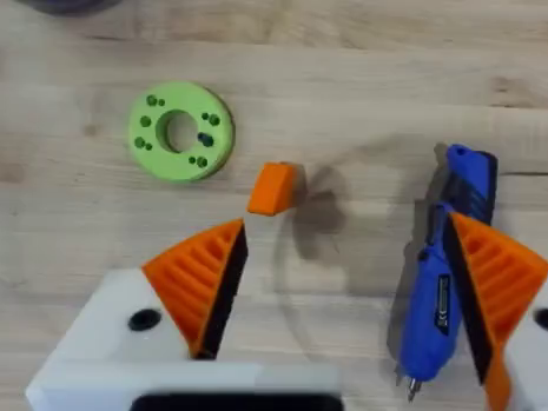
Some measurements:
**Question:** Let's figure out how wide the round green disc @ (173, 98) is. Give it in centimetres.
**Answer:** Around 9.0 centimetres.

